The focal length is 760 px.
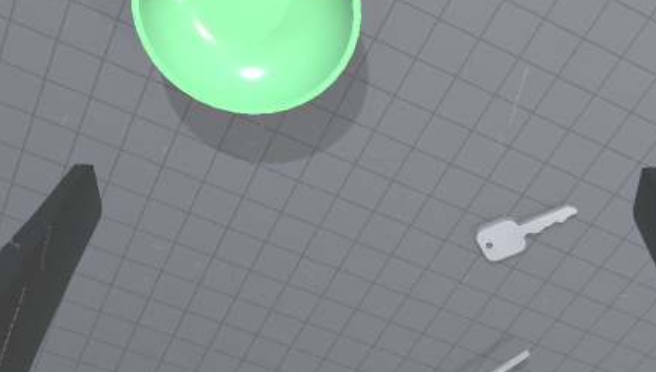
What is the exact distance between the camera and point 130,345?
0.45 metres

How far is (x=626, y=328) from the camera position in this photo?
0.43 metres

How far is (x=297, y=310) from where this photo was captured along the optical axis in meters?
0.43

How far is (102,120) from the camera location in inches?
14.47

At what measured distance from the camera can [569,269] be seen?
1.341 ft

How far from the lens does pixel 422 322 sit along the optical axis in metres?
0.43

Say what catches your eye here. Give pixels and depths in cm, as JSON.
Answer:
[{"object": "bowl", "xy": [245, 5], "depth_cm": 32.9}, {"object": "key", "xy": [514, 233], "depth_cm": 39.2}]

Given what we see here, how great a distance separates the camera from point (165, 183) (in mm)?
386
